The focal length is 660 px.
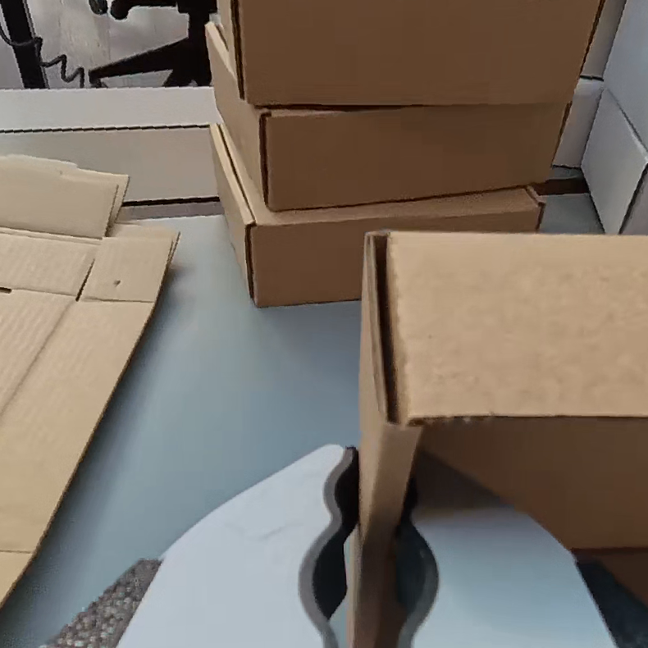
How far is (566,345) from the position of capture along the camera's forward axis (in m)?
0.092

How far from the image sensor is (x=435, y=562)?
0.086 meters

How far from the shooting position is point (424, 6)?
0.998 feet

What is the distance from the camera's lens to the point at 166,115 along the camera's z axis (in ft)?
1.690

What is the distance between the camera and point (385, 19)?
30.4 cm

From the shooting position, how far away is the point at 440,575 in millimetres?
83

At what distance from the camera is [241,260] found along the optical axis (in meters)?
0.360

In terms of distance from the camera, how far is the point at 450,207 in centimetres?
35.1
